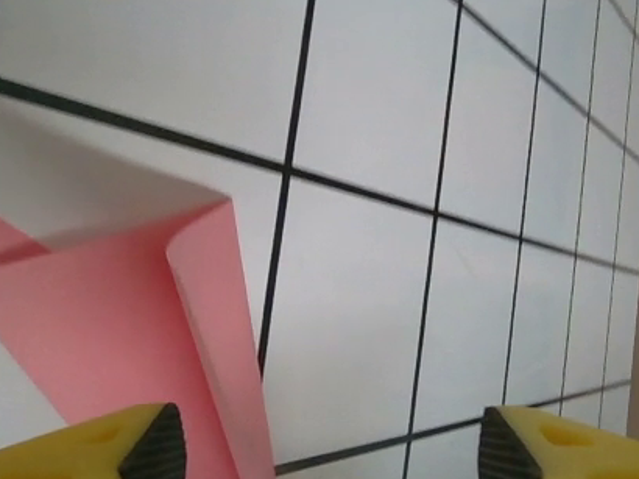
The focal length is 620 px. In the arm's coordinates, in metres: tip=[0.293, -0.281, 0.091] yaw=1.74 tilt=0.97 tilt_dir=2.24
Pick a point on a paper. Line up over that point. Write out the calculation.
Paper: pixel (130, 317)
Spot straight below the gripper: (51, 339)
Gap right in the picture: about 0.022 m
Gap up in the picture: about 0.001 m
Picture right, in the arm's axes = (cos(yaw), sin(yaw)) = (cos(1.74), sin(1.74)) = (-0.168, 0.986)
Picture up, in the arm's axes = (-sin(yaw), cos(yaw)) = (-0.986, -0.168)
Move = gap right * picture right + gap up * picture up = 0.022 * (-0.168, 0.986) + 0.001 * (-0.986, -0.168) = (-0.005, 0.022) m
New position = tip + move = (0.293, -0.281) + (-0.005, 0.022) = (0.288, -0.259) m
Length of the move = sqrt((-0.005)^2 + 0.022^2) = 0.023 m
Lined up already (within 0.02 m)? 0.023 >= 0.02, so no
